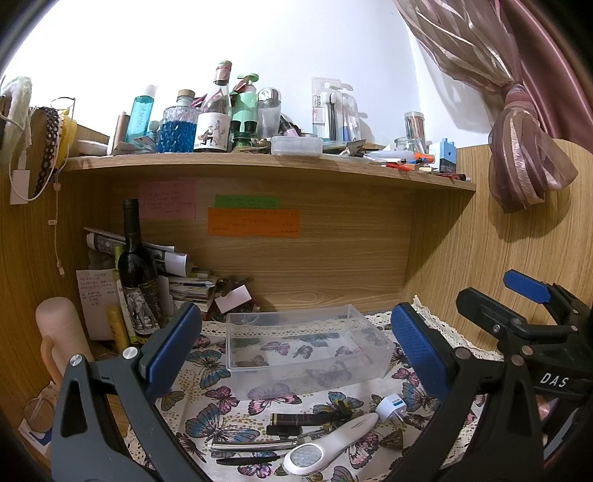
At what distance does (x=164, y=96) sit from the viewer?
407mm

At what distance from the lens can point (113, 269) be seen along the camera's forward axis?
0.309 m

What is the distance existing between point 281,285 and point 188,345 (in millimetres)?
455

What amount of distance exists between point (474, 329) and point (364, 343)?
242 mm

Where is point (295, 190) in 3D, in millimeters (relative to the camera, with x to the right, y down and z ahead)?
(-4, -111, 500)

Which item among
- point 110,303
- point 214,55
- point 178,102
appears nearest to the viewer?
point 178,102

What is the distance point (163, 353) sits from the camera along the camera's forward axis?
66 mm

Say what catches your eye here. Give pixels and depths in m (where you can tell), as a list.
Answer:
- white plug adapter (391, 406): 0.226 m
- clear plastic bin (308, 352)
- dark tube (300, 419): 0.234 m
- wine bottle (139, 274): 0.289 m
- black pen (248, 461)
- desk (374, 395): 0.286 m

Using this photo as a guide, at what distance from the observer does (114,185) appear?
40.2 centimetres

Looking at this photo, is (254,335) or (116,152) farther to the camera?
(254,335)

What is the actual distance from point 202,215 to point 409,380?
529mm

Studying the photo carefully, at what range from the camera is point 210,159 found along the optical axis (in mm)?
255

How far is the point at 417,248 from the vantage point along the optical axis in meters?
0.549

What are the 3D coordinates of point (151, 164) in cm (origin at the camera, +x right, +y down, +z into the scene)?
(-18.9, -9.8, 23.9)

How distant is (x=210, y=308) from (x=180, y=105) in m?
0.376

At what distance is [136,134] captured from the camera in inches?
11.94

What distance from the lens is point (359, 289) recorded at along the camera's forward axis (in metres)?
0.580

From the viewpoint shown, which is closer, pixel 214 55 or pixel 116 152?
pixel 116 152
